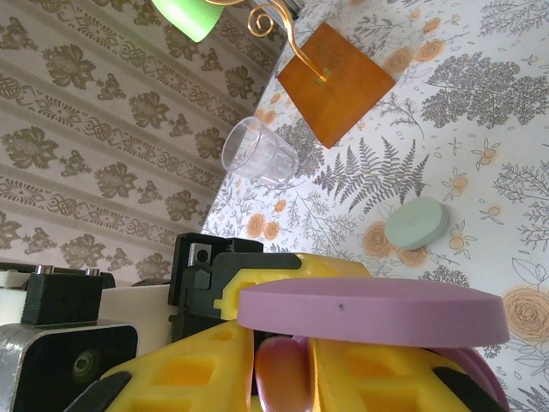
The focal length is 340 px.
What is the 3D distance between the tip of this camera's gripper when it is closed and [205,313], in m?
0.049

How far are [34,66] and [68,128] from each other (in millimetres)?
96

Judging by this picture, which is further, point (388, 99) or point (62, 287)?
point (388, 99)

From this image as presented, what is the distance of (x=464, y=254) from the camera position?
30.4cm

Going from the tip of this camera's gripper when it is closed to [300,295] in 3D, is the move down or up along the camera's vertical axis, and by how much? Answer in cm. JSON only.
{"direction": "up", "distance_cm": 1.8}

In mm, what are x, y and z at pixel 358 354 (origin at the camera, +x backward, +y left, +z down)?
(-71, -17, 32)

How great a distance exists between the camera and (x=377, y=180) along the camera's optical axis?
39.7 centimetres

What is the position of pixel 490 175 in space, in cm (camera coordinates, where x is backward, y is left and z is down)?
(-31.0, -19.9, -2.8)

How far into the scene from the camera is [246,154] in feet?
1.667

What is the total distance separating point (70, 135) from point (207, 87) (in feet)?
0.855

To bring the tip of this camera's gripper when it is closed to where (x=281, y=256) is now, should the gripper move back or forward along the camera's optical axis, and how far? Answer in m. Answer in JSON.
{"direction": "forward", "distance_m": 0.028}

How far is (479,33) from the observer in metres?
0.366

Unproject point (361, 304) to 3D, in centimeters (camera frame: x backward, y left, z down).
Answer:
(-6.0, -1.5, 1.8)

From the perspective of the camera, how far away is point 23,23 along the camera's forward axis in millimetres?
477

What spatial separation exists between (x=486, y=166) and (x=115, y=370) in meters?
0.348

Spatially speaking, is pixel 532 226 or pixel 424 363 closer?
pixel 424 363

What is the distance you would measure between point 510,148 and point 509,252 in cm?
9.7

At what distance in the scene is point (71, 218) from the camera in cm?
57.4

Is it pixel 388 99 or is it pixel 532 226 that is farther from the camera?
pixel 388 99

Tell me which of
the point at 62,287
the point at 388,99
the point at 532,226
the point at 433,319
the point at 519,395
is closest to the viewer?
the point at 433,319

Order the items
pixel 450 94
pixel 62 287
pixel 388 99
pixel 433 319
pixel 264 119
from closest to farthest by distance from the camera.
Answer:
pixel 433 319
pixel 62 287
pixel 450 94
pixel 388 99
pixel 264 119

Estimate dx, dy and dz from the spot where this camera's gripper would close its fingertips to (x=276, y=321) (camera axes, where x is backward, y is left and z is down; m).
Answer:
(0.024, 0.001, -0.012)

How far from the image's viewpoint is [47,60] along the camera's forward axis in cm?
50.3

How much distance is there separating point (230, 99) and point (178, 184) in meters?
0.205

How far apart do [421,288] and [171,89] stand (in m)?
0.643

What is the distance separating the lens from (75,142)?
551 millimetres

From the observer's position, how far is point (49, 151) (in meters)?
0.532
